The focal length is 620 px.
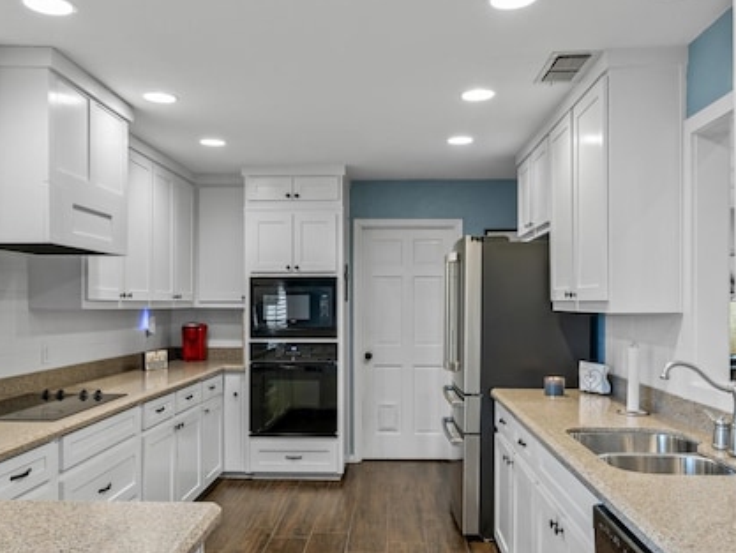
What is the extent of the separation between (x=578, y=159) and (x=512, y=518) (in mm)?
1775

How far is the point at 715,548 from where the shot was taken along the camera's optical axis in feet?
4.08

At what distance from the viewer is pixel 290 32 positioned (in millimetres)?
2533

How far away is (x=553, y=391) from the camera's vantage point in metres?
3.24

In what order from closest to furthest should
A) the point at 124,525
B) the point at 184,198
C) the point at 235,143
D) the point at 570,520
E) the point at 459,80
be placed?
the point at 124,525 → the point at 570,520 → the point at 459,80 → the point at 235,143 → the point at 184,198

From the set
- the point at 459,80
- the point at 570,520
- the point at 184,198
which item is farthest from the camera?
the point at 184,198

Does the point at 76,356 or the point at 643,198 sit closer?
the point at 643,198

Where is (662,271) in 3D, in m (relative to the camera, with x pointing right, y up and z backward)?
(1.24, 0.02, -2.62)

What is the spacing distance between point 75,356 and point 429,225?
3012 mm

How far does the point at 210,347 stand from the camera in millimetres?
5362

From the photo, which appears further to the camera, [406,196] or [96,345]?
[406,196]

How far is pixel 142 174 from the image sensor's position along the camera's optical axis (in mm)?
4276

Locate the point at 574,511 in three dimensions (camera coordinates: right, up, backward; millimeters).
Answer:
(665, -757, -1963)

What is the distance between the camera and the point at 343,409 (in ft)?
16.2

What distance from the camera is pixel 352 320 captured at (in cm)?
541

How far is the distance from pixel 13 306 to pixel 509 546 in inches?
111

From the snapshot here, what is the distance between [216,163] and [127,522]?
379 cm

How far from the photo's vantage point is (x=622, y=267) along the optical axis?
266cm

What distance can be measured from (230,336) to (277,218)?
1.18 m

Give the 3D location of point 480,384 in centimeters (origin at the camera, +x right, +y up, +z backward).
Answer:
(65, -63, -358)

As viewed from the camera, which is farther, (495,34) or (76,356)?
(76,356)

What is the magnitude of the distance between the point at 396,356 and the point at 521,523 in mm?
2815

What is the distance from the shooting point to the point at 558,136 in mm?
3425
